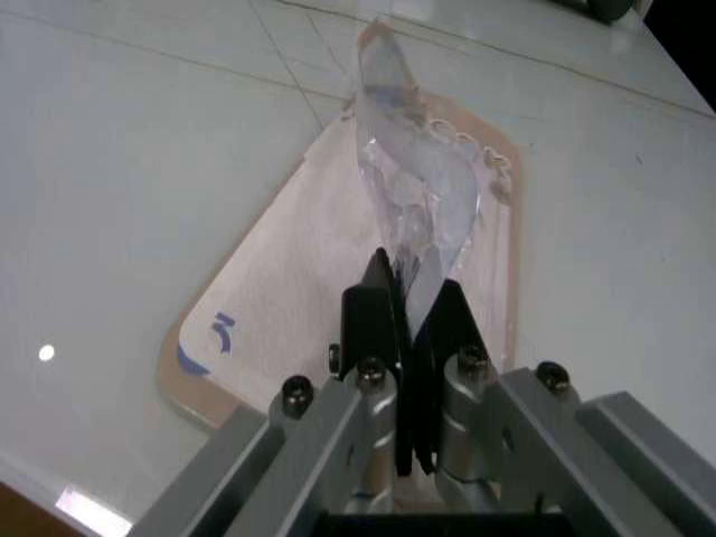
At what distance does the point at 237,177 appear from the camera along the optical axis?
0.548 ft

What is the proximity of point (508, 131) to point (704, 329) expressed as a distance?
0.438 ft

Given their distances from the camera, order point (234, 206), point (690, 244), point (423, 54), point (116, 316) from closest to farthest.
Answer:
1. point (116, 316)
2. point (234, 206)
3. point (690, 244)
4. point (423, 54)

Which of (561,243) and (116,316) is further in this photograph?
(561,243)

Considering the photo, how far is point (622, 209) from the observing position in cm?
21.5

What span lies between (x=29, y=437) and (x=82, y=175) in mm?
88

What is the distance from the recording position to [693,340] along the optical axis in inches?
6.31

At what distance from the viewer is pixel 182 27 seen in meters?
0.244

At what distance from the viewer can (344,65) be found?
255 millimetres

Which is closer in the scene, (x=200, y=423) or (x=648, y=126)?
(x=200, y=423)

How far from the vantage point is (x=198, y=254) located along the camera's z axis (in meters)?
0.138

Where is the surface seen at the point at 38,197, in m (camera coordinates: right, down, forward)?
(-0.121, -0.020, 0.139)

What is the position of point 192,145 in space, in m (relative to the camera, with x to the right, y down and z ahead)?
(-0.077, -0.043, 0.174)

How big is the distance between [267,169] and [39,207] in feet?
0.289

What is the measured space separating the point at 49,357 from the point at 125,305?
0.022 meters

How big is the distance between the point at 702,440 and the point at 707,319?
64 mm

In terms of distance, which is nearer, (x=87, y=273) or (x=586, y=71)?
(x=87, y=273)

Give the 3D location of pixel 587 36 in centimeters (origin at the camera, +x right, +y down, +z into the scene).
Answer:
(28.2, -20.6, 43.1)

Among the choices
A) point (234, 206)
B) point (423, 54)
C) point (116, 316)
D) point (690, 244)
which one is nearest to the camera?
point (116, 316)

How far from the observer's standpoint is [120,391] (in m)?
0.104

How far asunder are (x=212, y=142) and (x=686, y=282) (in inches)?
9.72

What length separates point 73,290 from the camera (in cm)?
12.0

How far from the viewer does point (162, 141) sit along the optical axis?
17.2 centimetres
